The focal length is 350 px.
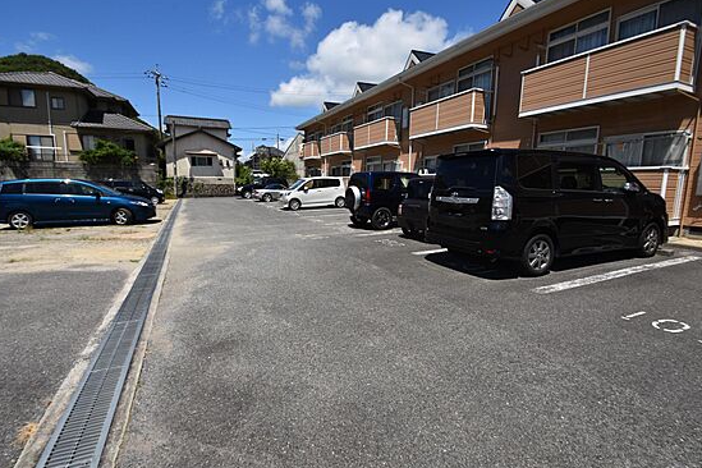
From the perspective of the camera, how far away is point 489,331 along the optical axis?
355cm

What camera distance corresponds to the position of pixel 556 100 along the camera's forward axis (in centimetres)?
936

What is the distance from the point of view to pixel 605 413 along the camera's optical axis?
2.33 m

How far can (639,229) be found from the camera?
6.44 meters

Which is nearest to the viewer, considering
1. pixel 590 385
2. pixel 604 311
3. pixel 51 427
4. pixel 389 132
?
pixel 51 427

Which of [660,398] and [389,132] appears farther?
[389,132]

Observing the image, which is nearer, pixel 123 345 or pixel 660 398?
pixel 660 398

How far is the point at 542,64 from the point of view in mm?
10723

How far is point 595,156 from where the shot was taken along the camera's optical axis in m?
5.91

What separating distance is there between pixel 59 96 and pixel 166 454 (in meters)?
37.5

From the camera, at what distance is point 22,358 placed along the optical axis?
10.1 feet

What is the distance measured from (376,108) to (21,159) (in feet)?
86.3

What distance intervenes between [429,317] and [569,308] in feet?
5.65

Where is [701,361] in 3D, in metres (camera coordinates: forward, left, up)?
(3.00, -2.97, -1.07)

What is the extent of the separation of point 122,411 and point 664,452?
3300 mm

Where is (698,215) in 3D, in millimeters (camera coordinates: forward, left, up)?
(7775, -7710, 419)

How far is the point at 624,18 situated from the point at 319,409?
11545mm

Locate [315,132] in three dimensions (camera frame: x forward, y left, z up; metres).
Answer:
(32.61, 3.31, 9.50)

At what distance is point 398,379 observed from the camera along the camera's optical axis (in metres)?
2.73

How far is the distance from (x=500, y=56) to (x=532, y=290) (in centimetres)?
1042

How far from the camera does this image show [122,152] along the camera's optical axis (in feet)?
93.3

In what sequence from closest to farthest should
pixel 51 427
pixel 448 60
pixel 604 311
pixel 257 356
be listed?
pixel 51 427
pixel 257 356
pixel 604 311
pixel 448 60

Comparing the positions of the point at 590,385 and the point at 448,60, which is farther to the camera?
the point at 448,60
